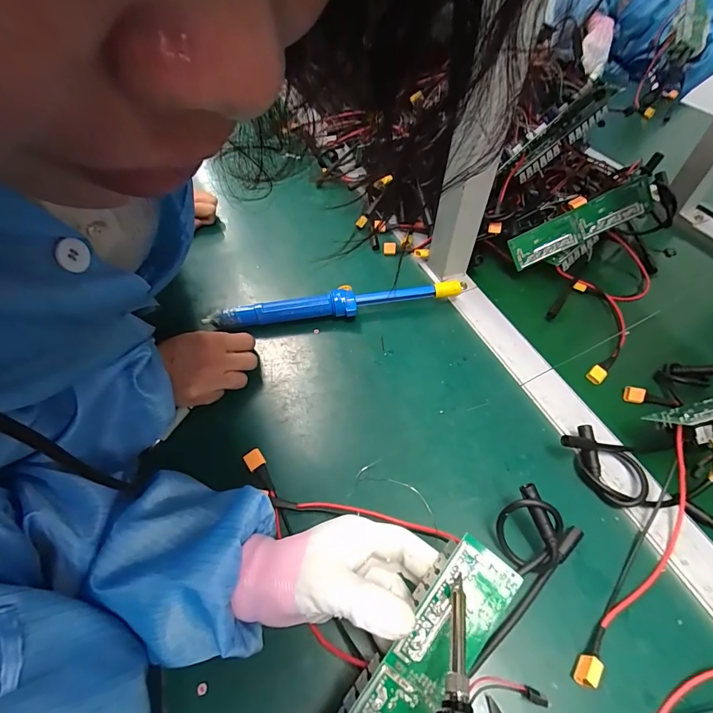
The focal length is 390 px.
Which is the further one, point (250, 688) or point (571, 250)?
point (571, 250)

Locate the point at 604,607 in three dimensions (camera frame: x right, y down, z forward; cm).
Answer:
(19.3, 19.6, 30.4)

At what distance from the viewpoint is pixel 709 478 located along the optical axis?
1.180ft

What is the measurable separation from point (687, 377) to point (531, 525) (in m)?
0.28

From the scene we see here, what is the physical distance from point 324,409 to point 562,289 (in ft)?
1.22

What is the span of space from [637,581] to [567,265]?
0.39 m

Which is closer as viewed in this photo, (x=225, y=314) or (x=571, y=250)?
(x=225, y=314)

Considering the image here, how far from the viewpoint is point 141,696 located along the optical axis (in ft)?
0.80

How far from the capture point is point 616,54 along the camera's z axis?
4.121 ft

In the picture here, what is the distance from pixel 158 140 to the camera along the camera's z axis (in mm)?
83

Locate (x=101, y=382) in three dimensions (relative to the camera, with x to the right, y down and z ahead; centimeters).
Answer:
(-22.4, 2.3, 34.1)

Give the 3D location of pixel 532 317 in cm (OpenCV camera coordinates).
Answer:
(23.7, -5.3, 52.6)

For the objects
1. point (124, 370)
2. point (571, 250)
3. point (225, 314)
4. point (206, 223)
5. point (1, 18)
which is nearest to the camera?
point (1, 18)

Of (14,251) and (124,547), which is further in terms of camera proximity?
(124,547)

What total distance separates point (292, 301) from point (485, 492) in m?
0.30

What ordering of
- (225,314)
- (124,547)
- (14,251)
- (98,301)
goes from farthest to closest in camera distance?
1. (225,314)
2. (124,547)
3. (98,301)
4. (14,251)

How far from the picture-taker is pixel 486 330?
18.97 inches

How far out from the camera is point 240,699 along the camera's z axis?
275 mm

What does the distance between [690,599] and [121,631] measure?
423 millimetres

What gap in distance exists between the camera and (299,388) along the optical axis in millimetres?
432

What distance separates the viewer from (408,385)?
43.4cm

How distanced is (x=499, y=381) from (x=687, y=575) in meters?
0.22

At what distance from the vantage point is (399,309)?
1.666ft
